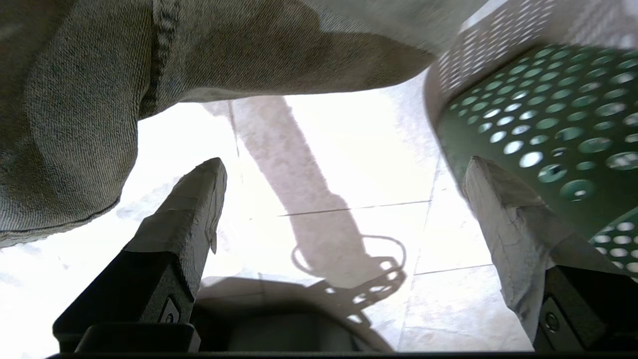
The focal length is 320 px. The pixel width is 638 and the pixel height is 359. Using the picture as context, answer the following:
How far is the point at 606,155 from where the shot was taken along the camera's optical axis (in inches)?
10.34

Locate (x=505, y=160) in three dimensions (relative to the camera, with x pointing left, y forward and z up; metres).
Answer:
(-0.191, 0.334, 0.020)

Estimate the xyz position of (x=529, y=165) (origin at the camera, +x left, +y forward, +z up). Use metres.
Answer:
(-0.199, 0.307, 0.014)

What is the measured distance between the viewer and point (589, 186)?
25.5cm

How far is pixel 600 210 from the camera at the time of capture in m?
0.239

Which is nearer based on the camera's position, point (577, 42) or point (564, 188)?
point (564, 188)

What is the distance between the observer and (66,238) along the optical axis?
0.516 metres

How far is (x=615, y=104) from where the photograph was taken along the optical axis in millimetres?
293

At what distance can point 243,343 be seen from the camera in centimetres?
63.9

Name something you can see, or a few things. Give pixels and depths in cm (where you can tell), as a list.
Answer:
- basket wall [548, 114]: 33.7 cm
- denim garment [124, 99]

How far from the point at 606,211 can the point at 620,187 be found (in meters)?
0.022

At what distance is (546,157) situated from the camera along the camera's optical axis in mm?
300

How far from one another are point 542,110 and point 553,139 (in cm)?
5.4

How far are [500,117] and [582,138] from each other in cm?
10.5

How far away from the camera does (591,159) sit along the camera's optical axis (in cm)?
26.9

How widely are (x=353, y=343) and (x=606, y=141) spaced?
633 millimetres
